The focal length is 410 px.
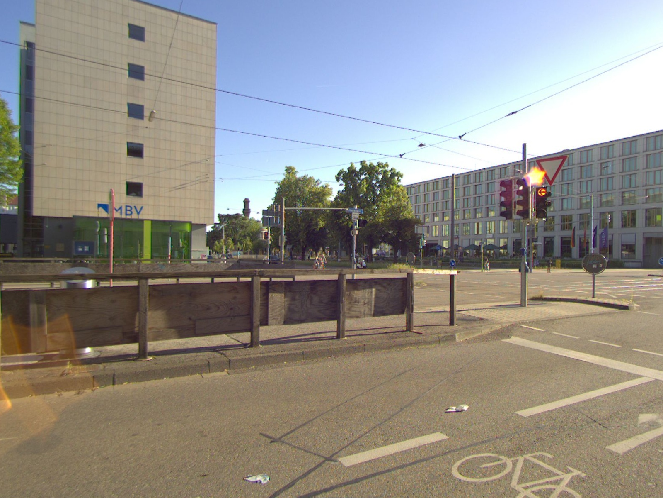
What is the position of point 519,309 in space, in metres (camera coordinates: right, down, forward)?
(4.74, 1.47, 10.16)

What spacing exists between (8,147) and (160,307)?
103 ft

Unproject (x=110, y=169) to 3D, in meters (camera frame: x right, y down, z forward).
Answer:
(-18.88, -6.50, 35.22)

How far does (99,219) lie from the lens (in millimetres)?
30962

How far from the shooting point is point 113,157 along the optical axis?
35325 mm

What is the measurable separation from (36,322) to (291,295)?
10.1ft

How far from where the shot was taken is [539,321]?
8.79 m

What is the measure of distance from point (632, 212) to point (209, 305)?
87898mm

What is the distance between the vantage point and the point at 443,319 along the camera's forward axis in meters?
8.29

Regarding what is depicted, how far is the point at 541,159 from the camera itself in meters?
11.0

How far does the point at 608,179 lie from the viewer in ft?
252

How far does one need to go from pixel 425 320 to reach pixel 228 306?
416 centimetres

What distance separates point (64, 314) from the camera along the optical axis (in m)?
4.71

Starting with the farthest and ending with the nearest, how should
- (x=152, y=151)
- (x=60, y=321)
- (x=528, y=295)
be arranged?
(x=152, y=151) > (x=528, y=295) > (x=60, y=321)

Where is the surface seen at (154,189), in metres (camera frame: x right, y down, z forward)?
(-15.83, -5.06, 36.89)

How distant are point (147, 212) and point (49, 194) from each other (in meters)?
7.26

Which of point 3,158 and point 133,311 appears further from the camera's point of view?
point 3,158

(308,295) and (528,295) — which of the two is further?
(528,295)

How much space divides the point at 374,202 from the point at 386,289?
60408 mm

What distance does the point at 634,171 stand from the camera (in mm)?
72732

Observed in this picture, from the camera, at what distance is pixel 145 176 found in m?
36.5

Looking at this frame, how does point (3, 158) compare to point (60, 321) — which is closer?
point (60, 321)

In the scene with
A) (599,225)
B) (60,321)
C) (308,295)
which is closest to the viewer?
(60,321)
